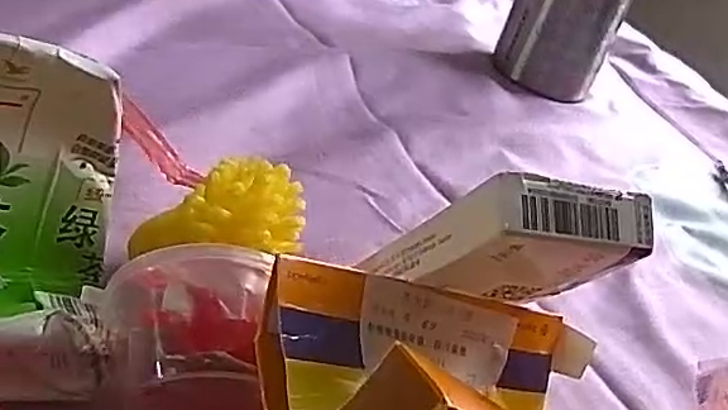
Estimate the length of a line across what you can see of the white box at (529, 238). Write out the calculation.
True span ≈ 5.8 cm
Edges: (417, 225), (648, 253)
Span in the image = √((648 − 417)² + (253 − 225)²) = 233 px
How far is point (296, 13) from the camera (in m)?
0.47
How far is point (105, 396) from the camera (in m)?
0.19
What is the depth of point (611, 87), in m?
0.56
